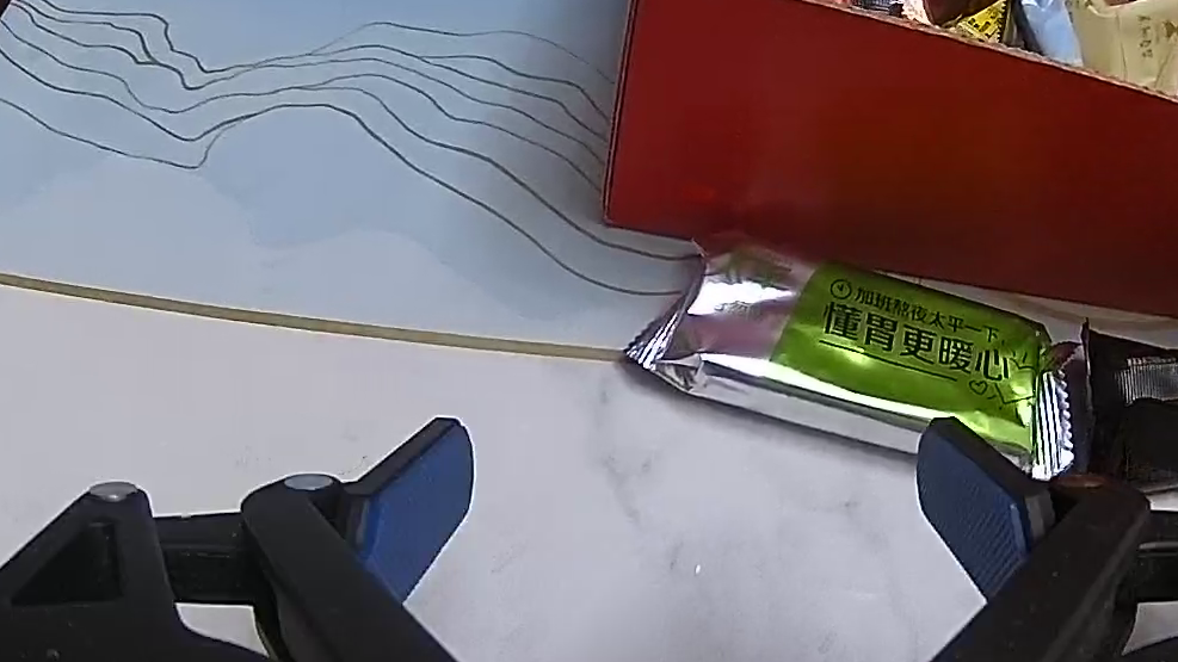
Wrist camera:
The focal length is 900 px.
Is the green snack packet too wide for a parallel gripper with a 7 cm stroke? Answer yes or no.
Answer:
no
The camera is staying still. Which way should the green snack packet move so it's centred from side to side in the photo?
Answer:
left
